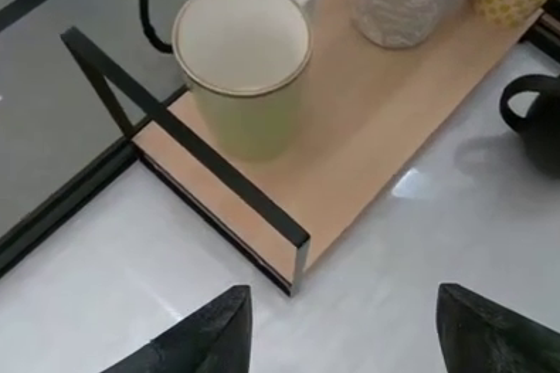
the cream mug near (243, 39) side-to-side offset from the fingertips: Left by 5.5 centimeters
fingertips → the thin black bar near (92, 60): 25.4 centimeters
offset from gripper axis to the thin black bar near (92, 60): Left by 14.2 centimeters, then up by 5.8 centimeters
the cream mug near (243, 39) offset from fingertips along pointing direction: 25.4 centimeters
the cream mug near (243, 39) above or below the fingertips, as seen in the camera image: Above
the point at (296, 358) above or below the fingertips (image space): Below
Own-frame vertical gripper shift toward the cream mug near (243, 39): Up
